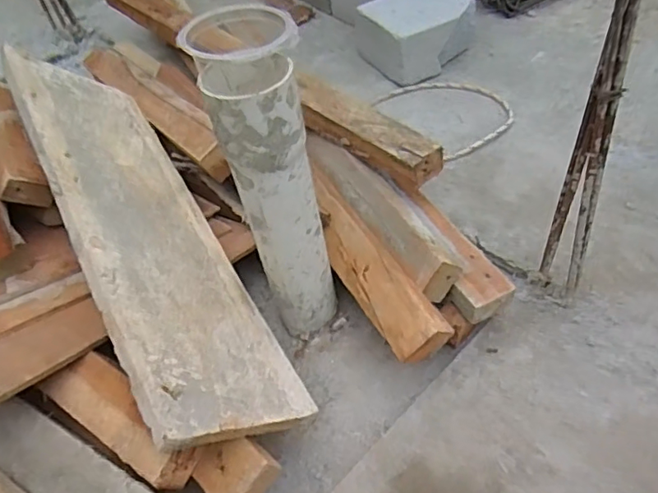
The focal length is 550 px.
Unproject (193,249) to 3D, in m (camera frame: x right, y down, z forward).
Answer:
(-0.162, 0.004, 0.672)

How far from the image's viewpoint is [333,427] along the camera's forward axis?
0.634 meters

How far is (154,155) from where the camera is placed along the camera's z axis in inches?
31.08

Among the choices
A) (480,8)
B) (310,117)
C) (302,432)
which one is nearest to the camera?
(302,432)

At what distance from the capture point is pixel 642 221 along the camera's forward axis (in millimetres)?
754

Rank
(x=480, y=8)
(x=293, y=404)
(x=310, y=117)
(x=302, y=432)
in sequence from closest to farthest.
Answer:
(x=293, y=404)
(x=302, y=432)
(x=310, y=117)
(x=480, y=8)

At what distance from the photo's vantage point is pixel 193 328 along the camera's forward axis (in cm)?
56.9

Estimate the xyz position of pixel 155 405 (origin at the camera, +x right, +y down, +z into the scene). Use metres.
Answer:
(-0.144, 0.133, 0.468)

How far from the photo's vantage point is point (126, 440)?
52.0 centimetres

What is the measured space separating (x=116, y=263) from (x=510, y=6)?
3.317ft

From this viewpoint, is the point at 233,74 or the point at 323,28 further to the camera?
the point at 323,28

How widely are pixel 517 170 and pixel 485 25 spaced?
0.470 metres

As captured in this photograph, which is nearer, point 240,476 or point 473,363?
point 240,476

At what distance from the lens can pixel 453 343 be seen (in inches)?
26.07

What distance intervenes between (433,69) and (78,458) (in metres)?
0.852

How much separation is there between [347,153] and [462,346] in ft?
0.992

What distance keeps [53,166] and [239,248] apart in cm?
23.5

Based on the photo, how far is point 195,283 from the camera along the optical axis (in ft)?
2.057

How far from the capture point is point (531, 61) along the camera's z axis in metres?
1.056

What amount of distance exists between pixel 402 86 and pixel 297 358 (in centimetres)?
57.9

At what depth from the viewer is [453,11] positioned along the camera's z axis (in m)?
0.999

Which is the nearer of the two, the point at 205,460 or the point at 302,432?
the point at 205,460

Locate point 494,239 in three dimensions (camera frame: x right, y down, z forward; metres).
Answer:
(0.228, -0.010, 0.754)
